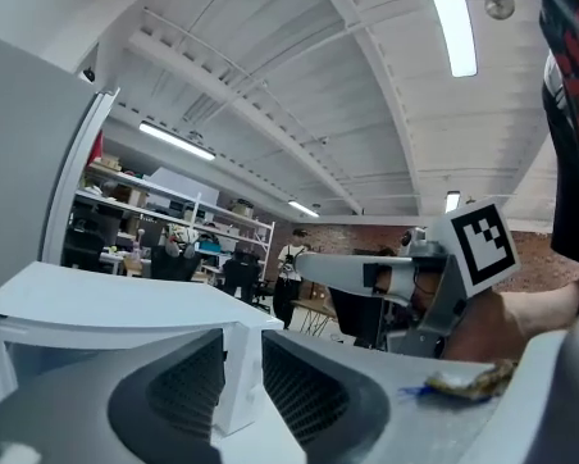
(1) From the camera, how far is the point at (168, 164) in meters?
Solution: 3.09m.
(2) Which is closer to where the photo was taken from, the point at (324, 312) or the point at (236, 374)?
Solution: The point at (236, 374).
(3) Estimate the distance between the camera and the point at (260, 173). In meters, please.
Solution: 4.11m.
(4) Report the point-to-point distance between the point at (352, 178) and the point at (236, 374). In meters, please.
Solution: 3.84m.
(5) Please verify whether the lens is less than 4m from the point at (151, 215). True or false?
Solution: True.
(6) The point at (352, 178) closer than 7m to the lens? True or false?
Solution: True.
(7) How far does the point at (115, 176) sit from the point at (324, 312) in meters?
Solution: 3.22m.
